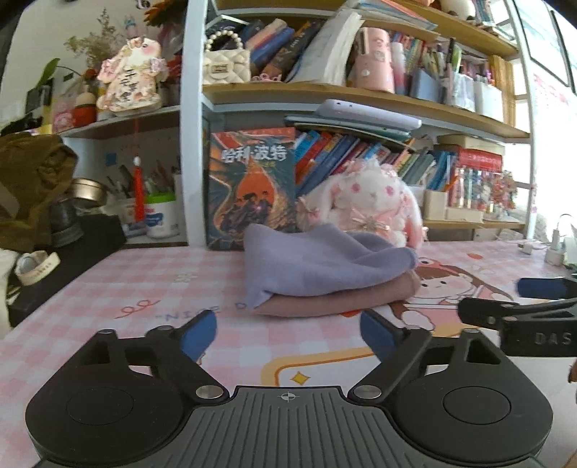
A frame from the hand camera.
The point at 192,72 is how far from the camera? Answer: The depth is 42.9 centimeters.
Please identify which of the point at 154,445 and the point at 377,209 is nearest the camera. Answer: the point at 154,445
Has the point at 272,63 got more than 30 centimeters of space between it and the camera? Write 1 for yes and 0 for no. Answer: 1
Please tell me the depth of the point at 505,260 as seen from the camera. Answer: I'd estimate 43.7 centimeters.
